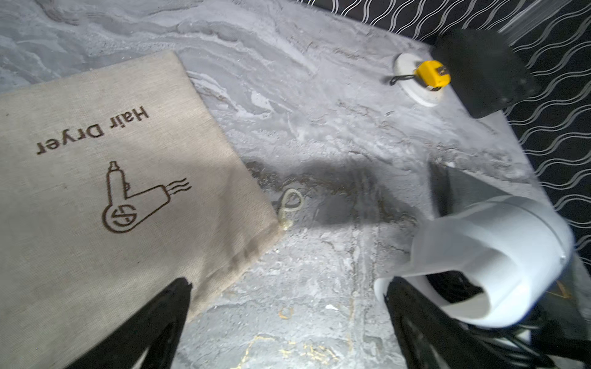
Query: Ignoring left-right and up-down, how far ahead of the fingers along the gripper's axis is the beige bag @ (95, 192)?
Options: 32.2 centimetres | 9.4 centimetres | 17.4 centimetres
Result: 9.4 centimetres
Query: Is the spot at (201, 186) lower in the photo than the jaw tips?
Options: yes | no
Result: no
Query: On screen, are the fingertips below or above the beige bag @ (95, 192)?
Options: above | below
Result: below
